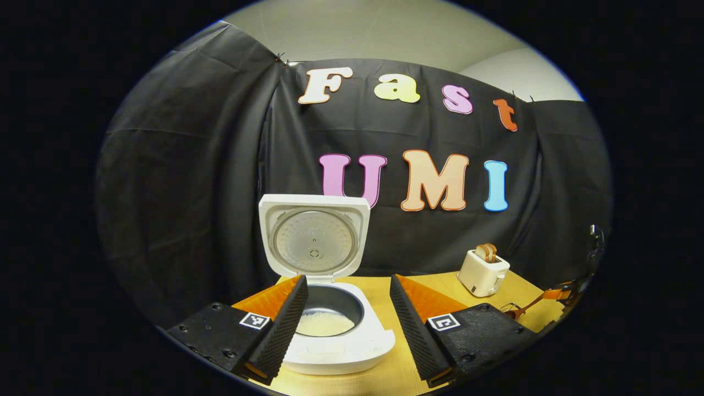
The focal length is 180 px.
Input: What depth does the camera see the spot at pixel (x=313, y=273) at?
A: 39 cm B: 80 cm C: 19 cm
Output: A
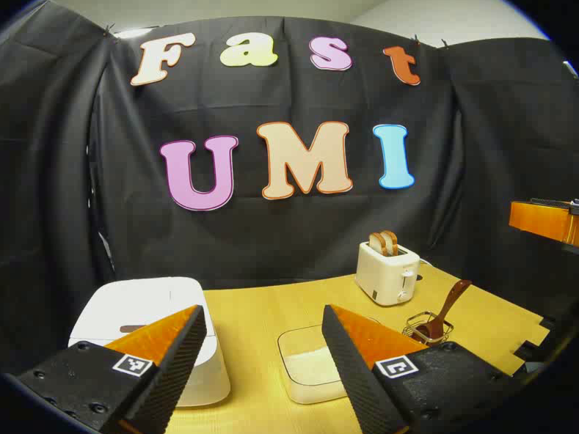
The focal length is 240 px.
Input: What depth does the camera see the spot at pixel (x=414, y=272) at?
A: 55 cm B: 198 cm C: 29 cm D: 104 cm
Output: A
